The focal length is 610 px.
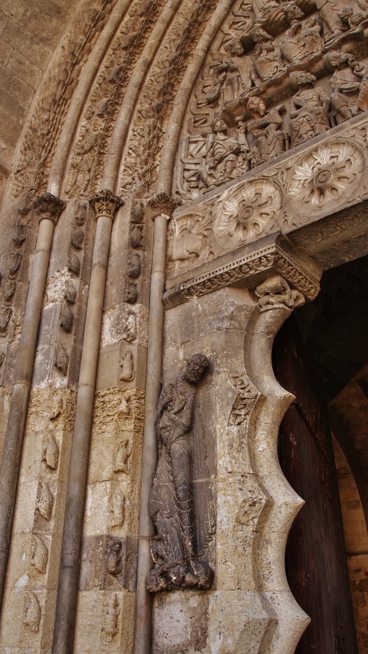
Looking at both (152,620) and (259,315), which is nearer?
(152,620)

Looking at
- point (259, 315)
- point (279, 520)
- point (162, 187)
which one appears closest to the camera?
point (279, 520)

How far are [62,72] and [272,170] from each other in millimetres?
2923

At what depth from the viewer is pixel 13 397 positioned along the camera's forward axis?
4831 mm

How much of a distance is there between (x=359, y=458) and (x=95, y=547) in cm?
699

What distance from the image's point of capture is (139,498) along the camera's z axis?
434cm

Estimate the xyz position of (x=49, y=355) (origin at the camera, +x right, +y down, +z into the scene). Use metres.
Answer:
(-1.10, 0.23, 4.98)

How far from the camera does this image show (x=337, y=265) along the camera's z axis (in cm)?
487

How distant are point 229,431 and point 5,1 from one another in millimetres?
5130

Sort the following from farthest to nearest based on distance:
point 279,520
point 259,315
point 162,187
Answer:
point 162,187 → point 259,315 → point 279,520

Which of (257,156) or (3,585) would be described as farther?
(257,156)

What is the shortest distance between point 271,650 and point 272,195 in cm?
322

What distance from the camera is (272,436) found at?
411 cm

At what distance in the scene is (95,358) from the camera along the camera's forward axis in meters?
4.90

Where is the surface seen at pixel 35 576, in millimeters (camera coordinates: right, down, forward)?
(-1024, 1726, 4177)

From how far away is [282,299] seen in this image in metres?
4.57

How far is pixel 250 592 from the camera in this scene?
359 cm

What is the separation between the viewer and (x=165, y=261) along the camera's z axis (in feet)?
17.4

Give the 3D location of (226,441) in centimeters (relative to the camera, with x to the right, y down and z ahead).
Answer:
(29, 78, 410)

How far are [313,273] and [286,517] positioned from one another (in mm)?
1962

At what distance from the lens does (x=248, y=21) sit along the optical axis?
250 inches

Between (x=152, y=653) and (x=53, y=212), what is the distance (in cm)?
382

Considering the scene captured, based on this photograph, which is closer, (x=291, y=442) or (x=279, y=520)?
(x=279, y=520)
